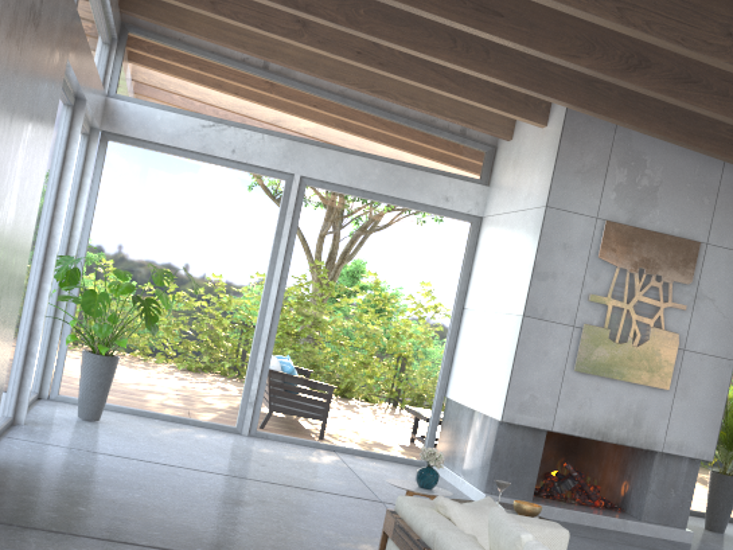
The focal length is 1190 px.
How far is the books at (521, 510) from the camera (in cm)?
735.8
